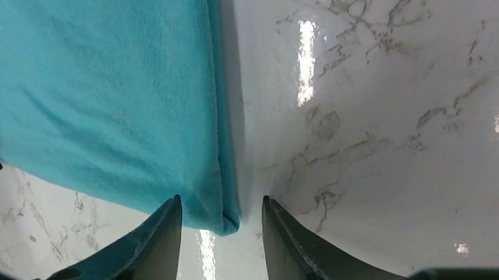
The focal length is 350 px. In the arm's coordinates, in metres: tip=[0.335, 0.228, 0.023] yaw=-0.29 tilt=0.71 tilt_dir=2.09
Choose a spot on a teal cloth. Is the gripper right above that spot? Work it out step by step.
Teal cloth: pixel (81, 49)
Going straight down, the gripper lands at: (231, 198)
Error right in the picture ≈ -0.080 m
Error up in the picture ≈ 0.061 m
Picture right, in the arm's axes = (cos(yaw), sin(yaw)) = (cos(-0.29), sin(-0.29)) = (0.958, -0.286)
Picture up, in the arm's axes = (-sin(yaw), cos(yaw)) = (0.286, 0.958)
Move = error right × picture right + error up × picture up = -0.080 × (0.958, -0.286) + 0.061 × (0.286, 0.958) = (-0.059, 0.081) m
New position = tip + move = (0.335, 0.228) + (-0.059, 0.081) = (0.276, 0.309) m
Length of the move = √((-0.059)² + 0.081²) = 0.100 m
Lined up (within 0.02 m)? 0.100 ≥ 0.02, so no
